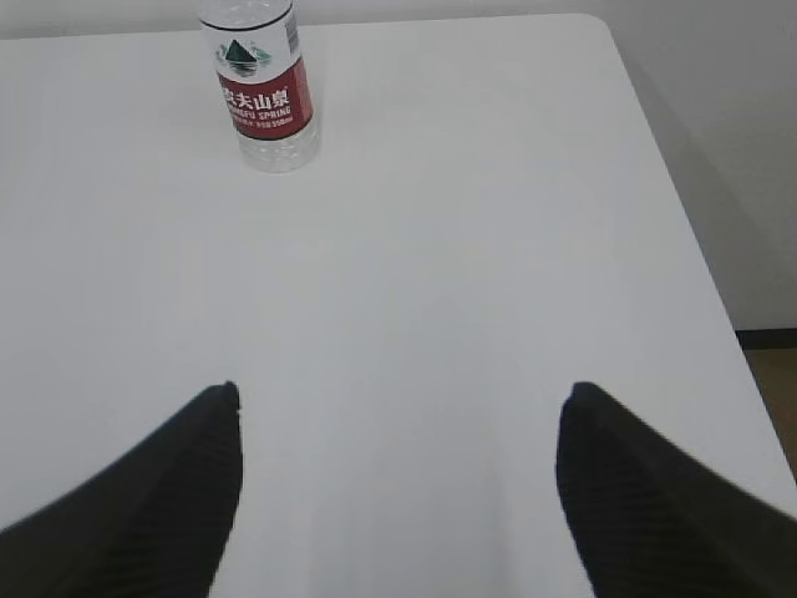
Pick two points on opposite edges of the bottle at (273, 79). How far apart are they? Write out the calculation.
True span ≈ 5.9 cm
Opposite edges: (222, 90), (303, 73)
Span in the image = √((303 − 222)² + (90 − 73)²) = 83 px
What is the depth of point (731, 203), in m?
0.855
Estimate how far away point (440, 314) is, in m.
0.398
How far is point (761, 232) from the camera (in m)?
0.903
